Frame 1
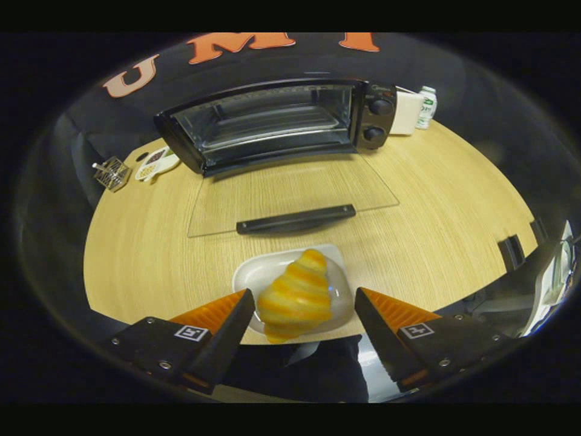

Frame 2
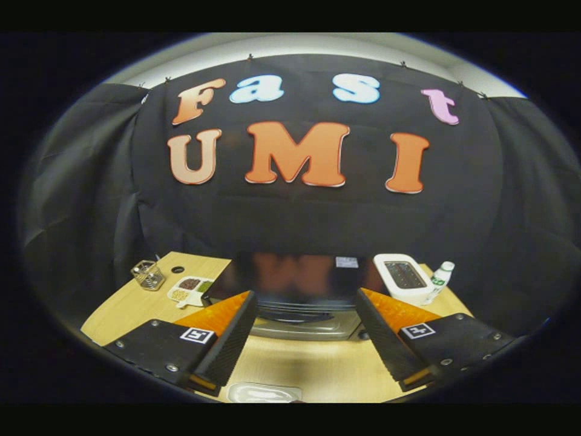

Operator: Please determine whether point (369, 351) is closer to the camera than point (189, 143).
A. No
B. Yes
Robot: B
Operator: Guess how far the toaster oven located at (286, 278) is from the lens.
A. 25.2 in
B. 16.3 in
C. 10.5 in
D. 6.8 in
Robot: B
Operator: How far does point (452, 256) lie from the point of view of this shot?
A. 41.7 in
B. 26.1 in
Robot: B
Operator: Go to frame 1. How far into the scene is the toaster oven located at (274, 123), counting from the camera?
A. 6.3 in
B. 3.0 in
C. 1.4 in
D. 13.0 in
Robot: D
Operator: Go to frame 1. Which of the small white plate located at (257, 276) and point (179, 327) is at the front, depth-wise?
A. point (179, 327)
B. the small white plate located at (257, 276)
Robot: A
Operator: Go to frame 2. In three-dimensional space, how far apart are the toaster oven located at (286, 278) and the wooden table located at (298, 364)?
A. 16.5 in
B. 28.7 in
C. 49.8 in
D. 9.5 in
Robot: D
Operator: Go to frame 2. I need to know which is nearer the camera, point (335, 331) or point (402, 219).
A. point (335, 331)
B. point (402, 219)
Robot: A
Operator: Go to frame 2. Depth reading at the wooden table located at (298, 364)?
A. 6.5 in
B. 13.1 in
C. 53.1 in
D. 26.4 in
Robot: B
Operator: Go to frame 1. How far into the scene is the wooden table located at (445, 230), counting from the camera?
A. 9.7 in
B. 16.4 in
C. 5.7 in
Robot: A
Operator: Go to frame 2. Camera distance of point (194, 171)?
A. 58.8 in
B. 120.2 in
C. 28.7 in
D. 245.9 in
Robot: C
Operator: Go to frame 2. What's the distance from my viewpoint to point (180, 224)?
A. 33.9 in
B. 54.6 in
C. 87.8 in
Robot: A
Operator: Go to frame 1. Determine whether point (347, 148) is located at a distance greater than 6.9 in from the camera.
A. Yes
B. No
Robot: A
